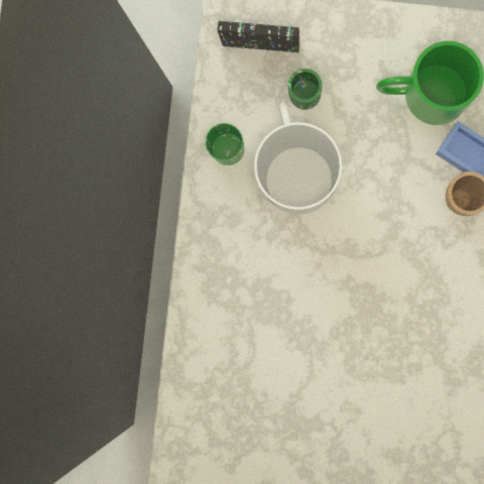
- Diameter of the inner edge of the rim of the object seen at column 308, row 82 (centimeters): 3.4
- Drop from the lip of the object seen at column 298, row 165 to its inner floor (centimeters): 11.6
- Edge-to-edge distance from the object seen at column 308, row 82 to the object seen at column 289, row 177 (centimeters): 1.7
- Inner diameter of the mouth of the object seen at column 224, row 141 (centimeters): 4.4
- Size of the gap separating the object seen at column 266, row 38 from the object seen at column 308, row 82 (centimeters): 3.3
